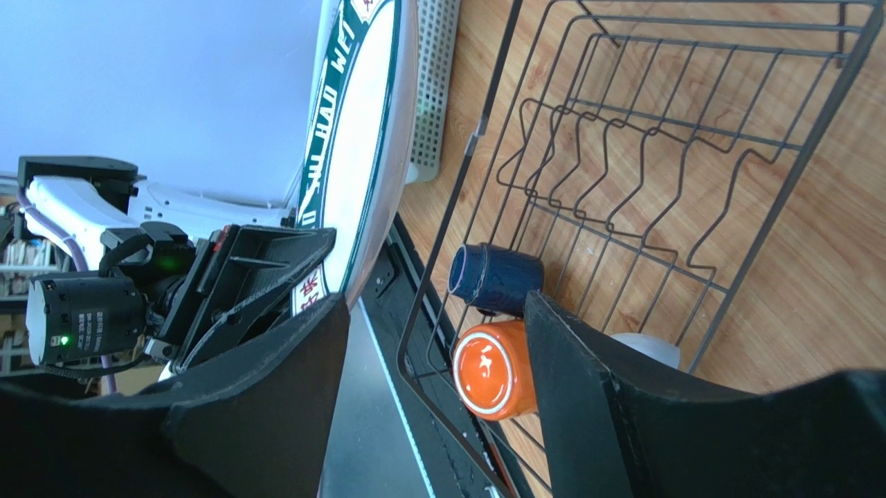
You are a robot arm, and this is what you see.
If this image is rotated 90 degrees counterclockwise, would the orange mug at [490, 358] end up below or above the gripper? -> above
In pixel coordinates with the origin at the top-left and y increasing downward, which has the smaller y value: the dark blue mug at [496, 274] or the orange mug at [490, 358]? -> the dark blue mug
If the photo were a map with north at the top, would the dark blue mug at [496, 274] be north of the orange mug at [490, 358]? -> yes
